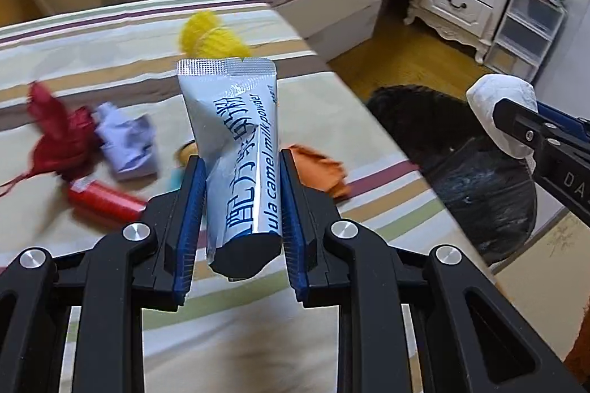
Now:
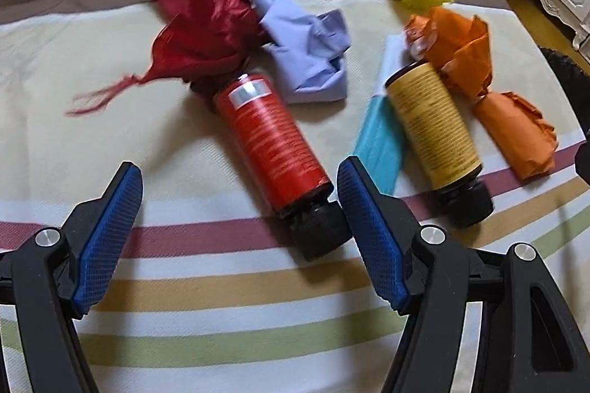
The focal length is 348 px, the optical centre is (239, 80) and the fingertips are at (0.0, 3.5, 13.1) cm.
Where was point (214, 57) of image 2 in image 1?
[68, 157]
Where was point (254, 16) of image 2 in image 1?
[93, 127]
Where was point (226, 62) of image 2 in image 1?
[75, 159]
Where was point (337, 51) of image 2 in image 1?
[147, 142]
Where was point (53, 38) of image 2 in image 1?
out of view
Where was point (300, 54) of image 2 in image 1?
[121, 148]
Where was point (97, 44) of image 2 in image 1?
[5, 153]
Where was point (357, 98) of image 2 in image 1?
[168, 170]
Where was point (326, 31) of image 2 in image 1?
[139, 130]
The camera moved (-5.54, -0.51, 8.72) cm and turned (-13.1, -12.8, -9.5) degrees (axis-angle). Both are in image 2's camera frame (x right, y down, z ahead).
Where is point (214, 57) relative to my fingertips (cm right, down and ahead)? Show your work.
In image 1: (68, 157)
Lens distortion: too large to triangulate
Estimated depth ≈ 13.6 cm
Right of the camera = (x - centre x) * depth / focal length = (214 - 239) * 13.6 / 348 = -1.0 cm
Down from the camera = (y - centre y) * depth / focal length = (57 - 80) * 13.6 / 348 = -0.9 cm
Offset = (right, down, depth) - fingertips = (-1.0, -0.9, 13.6) - (0.0, 3.5, 13.1) = (-1.0, -4.4, 0.5) cm
Would the fingertips close on that exact spot? no
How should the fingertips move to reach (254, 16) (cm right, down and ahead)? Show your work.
In image 1: (93, 127)
Lens distortion: too large to triangulate
Estimated depth ≈ 15.8 cm
Right of the camera = (x - centre x) * depth / focal length = (254 - 239) * 15.8 / 348 = 0.7 cm
Down from the camera = (y - centre y) * depth / focal length = (16 - 80) * 15.8 / 348 = -2.9 cm
Offset = (right, down, depth) - fingertips = (0.7, -2.9, 15.8) - (0.0, 3.5, 13.1) = (0.7, -6.4, 2.7) cm
Would the fingertips close on that exact spot? no
